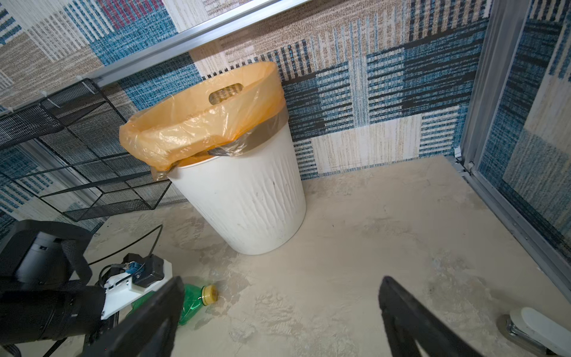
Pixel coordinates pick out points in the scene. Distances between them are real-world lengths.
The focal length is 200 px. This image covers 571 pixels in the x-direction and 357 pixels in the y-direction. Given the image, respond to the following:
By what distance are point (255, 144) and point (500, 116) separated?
0.478 meters

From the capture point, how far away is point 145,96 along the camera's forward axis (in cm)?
50.9

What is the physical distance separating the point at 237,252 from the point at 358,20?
50.1 cm

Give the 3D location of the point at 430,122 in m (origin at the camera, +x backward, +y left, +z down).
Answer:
(-0.459, -0.338, -0.114)

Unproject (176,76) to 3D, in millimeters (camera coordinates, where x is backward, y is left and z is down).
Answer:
(-470, 247, -217)

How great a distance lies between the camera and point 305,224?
45.6 cm

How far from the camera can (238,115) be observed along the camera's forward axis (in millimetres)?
252

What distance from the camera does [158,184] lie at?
26.14 inches

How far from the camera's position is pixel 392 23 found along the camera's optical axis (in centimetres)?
36.4

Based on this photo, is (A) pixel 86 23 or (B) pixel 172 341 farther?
(A) pixel 86 23

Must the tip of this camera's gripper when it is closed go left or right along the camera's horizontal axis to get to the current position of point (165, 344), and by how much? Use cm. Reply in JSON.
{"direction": "left", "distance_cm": 4.6}

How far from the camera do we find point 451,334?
64 millimetres

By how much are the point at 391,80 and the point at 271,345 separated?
509 mm

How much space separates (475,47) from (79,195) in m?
1.185

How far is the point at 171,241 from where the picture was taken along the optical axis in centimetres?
55.4

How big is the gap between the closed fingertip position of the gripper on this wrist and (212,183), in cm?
23.3

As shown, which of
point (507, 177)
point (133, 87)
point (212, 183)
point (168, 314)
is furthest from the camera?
point (133, 87)

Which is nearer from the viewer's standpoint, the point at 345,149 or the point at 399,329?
the point at 399,329

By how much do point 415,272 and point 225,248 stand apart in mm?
379

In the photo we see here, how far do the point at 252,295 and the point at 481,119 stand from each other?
1.849ft

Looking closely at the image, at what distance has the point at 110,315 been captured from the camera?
28.5 cm

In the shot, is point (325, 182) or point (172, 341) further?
point (325, 182)

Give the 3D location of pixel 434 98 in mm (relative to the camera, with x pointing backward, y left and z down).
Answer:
(-429, -324, -156)

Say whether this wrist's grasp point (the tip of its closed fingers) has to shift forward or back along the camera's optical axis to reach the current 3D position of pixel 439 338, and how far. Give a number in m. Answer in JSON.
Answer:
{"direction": "back", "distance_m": 0.032}

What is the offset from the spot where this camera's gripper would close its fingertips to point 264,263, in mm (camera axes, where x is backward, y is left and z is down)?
(-321, 36, 119)

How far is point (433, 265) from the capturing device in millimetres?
320

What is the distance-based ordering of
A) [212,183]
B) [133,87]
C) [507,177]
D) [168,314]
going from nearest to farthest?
[168,314] → [212,183] → [507,177] → [133,87]
